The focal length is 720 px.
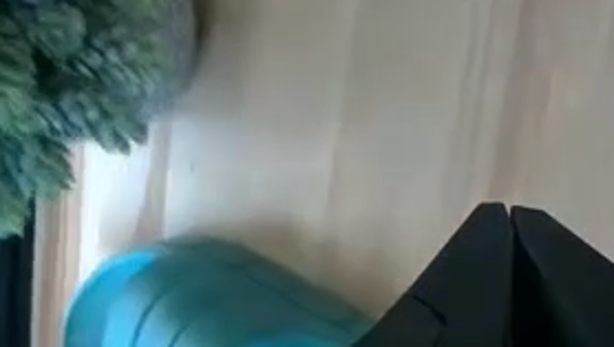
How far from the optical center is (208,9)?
0.300 m

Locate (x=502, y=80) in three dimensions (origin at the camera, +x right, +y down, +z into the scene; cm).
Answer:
(6.2, -2.9, 21.9)

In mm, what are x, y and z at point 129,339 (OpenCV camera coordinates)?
(-64, 61, 290)

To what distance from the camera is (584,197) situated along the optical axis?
20.8 centimetres

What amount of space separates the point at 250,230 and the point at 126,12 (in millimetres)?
106

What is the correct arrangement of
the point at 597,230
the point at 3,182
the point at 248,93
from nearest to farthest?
1. the point at 597,230
2. the point at 3,182
3. the point at 248,93

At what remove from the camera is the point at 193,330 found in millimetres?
265

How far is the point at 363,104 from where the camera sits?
0.257 meters

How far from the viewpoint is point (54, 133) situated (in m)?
0.248

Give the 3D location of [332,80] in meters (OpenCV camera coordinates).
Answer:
(0.010, -0.034, 0.265)

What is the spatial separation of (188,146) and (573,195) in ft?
0.566

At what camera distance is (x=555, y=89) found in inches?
8.18

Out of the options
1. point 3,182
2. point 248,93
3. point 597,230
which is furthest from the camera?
point 248,93

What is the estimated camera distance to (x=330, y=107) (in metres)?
0.267

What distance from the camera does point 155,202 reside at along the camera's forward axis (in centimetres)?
34.3

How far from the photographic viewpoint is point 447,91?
233mm

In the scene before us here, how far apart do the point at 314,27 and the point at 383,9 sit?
3.2 cm

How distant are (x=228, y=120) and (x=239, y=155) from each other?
15 millimetres

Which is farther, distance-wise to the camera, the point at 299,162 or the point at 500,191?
the point at 299,162

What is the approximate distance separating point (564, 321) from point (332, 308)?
205 mm

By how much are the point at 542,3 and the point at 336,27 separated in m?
0.080

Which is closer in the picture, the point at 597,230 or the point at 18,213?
the point at 597,230

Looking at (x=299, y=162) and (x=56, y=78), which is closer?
(x=56, y=78)
